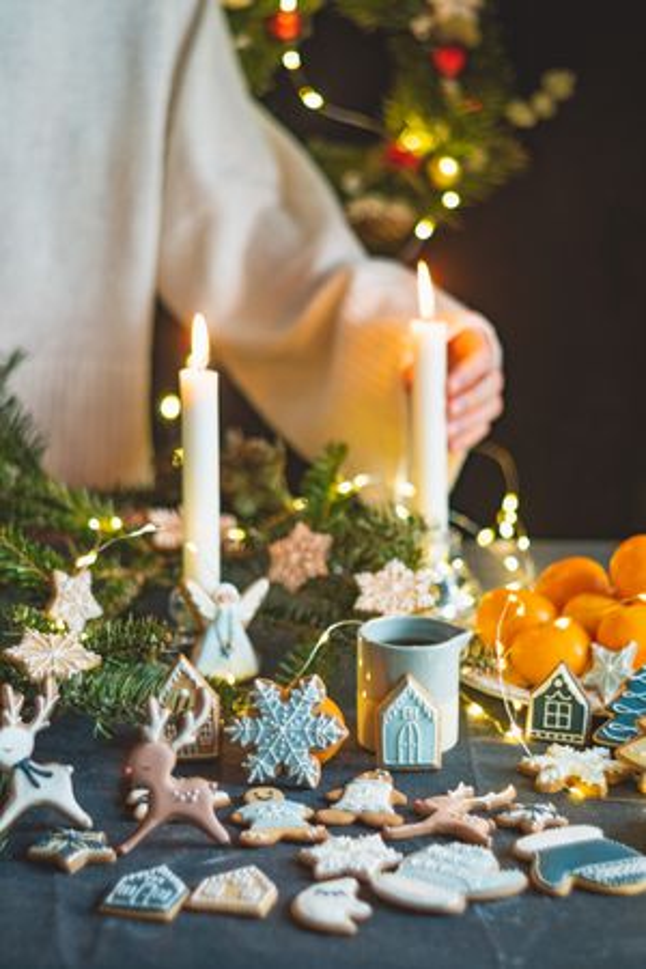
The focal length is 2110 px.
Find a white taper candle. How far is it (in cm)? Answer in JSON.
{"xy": [201, 461], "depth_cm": 126.1}
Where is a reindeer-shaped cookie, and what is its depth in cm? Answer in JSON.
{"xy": [166, 784], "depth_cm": 109.4}
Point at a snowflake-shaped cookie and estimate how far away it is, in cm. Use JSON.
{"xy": [287, 733], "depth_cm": 115.2}
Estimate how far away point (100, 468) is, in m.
1.795
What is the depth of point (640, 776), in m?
1.155
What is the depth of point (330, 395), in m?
1.645
